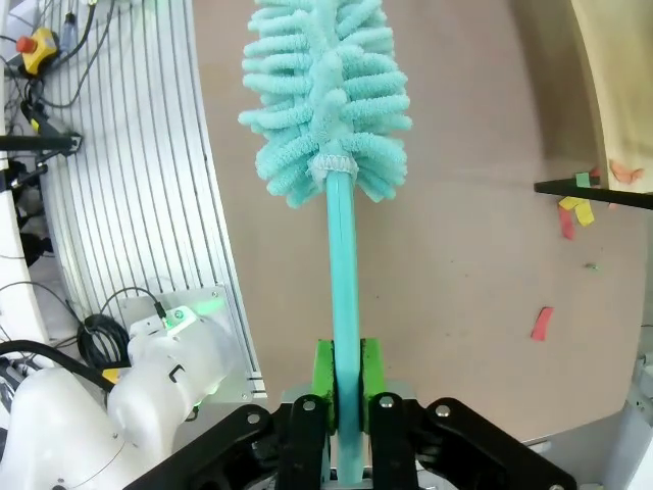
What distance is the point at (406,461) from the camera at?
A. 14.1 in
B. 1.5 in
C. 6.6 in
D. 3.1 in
D
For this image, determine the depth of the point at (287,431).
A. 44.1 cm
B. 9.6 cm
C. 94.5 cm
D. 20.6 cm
B
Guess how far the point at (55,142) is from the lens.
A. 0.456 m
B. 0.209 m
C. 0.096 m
A
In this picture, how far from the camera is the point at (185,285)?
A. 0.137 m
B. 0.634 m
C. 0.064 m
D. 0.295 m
B
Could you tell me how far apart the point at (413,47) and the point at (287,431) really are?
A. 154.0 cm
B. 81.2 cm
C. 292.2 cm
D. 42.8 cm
D
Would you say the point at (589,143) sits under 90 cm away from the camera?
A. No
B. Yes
B
